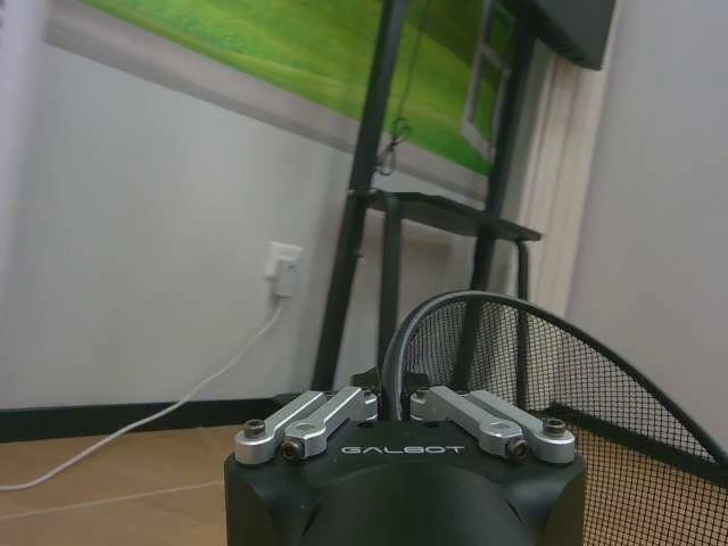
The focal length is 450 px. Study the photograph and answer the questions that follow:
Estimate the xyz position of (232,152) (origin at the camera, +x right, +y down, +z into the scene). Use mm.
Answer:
(-279, -268, 944)

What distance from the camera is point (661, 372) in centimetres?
138.1

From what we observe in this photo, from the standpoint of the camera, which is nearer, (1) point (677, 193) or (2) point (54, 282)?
(2) point (54, 282)

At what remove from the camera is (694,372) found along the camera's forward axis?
1320 mm

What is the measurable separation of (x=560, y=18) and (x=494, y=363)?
3.233ft

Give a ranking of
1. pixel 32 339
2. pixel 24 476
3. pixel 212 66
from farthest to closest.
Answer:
pixel 212 66
pixel 32 339
pixel 24 476

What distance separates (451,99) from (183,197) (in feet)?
2.70

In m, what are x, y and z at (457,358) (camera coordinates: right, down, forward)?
(0.279, 0.238, 1.347)

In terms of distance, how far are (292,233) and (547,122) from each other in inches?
35.13

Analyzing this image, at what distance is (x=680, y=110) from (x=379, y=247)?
107.6 centimetres

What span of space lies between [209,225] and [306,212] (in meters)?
0.23

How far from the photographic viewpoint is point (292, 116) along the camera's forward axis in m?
1.01

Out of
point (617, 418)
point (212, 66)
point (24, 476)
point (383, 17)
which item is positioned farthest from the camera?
point (617, 418)

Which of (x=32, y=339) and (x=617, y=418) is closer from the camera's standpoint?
(x=32, y=339)

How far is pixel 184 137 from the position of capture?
2.891ft

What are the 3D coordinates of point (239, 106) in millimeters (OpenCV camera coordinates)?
(-263, -364, 938)

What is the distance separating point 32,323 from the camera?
771 millimetres

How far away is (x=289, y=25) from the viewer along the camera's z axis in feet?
3.21

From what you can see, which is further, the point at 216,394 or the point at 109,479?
the point at 216,394

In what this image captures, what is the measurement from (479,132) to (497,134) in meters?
0.08

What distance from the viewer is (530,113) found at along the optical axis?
4.538 feet

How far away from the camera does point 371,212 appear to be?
1.19 m

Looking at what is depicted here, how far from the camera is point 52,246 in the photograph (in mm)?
774
